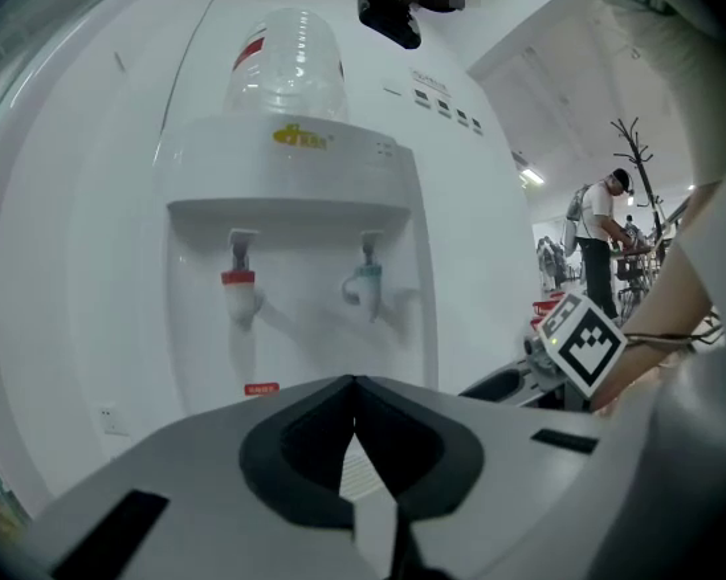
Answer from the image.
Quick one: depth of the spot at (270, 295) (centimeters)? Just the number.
17.8
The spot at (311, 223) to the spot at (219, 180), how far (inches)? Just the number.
3.8
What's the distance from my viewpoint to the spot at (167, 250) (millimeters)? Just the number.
119
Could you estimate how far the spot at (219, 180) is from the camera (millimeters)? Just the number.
133
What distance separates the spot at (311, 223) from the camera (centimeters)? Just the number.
19.2
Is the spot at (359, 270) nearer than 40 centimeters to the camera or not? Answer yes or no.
Yes
